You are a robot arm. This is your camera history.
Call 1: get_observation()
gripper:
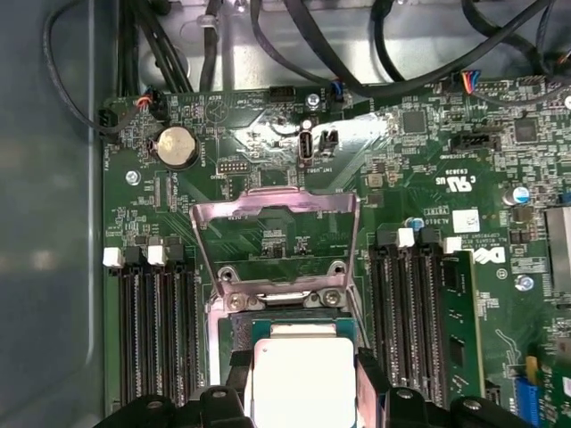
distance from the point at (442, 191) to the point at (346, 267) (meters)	0.06
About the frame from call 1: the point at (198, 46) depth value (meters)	0.20
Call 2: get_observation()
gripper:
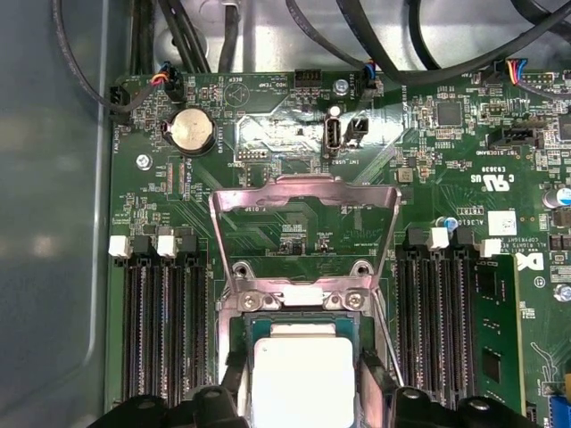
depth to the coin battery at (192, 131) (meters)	0.16
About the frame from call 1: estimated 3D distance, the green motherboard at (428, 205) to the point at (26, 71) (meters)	0.19
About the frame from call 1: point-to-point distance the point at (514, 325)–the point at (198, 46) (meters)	0.23
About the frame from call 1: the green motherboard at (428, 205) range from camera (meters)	0.18
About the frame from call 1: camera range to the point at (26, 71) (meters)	0.13
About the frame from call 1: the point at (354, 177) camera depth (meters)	0.18
